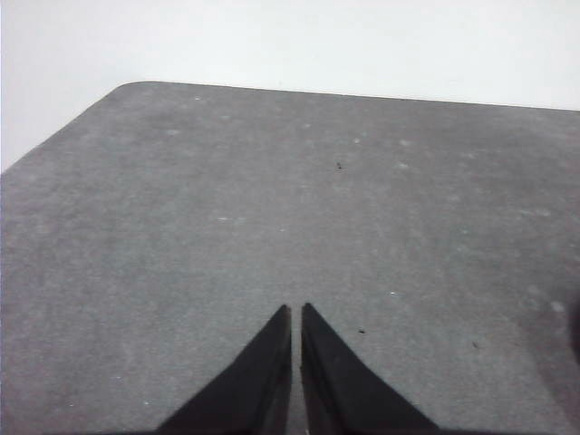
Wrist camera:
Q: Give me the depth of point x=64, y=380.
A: 9 inches
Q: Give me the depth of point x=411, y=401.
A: 9 inches
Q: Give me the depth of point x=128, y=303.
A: 11 inches
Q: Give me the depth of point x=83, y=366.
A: 9 inches
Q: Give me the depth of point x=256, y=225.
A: 15 inches
